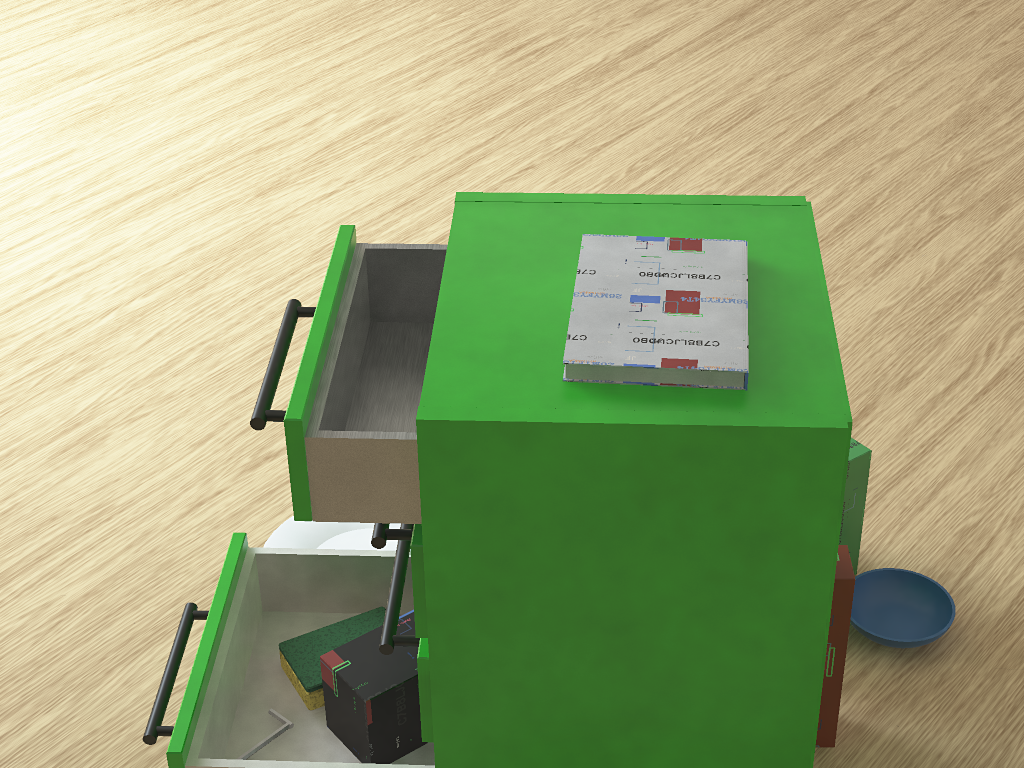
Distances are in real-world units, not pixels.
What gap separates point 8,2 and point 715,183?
1.41 meters

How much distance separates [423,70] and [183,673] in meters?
1.43

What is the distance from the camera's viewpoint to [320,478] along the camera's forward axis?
3.726 ft

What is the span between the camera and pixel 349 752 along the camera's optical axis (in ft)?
4.56

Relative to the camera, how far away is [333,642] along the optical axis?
1460 millimetres

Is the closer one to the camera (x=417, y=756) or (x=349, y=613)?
(x=417, y=756)

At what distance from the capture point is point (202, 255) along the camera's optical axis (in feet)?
7.61

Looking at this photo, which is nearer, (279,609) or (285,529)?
(279,609)

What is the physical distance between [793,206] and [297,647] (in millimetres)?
551

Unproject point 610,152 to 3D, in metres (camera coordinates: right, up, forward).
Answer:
(0.146, 0.342, 2.560)

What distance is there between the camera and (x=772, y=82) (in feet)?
9.06

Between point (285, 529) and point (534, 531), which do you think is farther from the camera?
point (285, 529)

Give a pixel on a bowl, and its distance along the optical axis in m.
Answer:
(900, 608), 1.699 m

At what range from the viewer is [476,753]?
1234 mm

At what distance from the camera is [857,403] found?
2.00 m

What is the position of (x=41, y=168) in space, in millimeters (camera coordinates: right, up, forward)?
(-691, 316, 2543)

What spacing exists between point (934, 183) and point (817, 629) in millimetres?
1440

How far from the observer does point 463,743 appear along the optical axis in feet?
4.03
